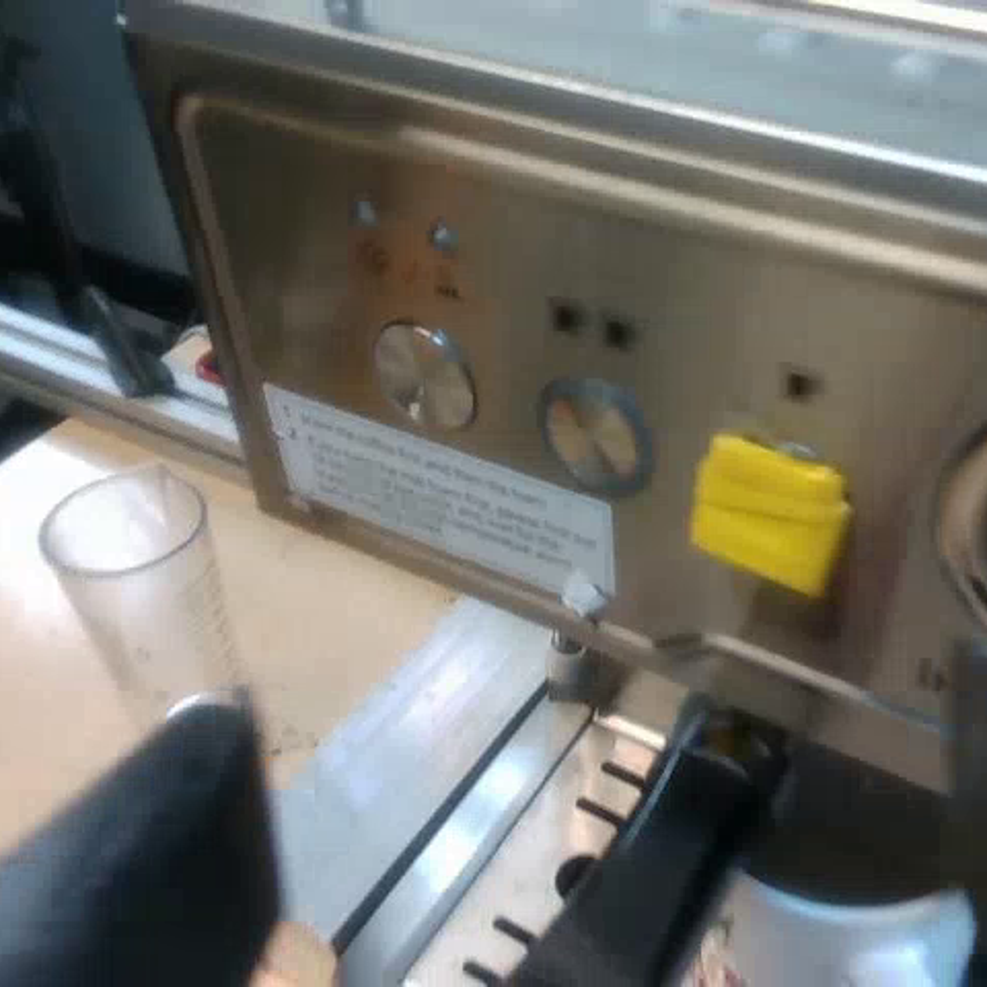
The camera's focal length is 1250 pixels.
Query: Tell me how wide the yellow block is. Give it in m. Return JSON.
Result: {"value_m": 0.022}
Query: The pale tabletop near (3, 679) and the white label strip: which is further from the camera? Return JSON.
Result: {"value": "pale tabletop"}
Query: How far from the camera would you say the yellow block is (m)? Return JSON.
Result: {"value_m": 0.170}
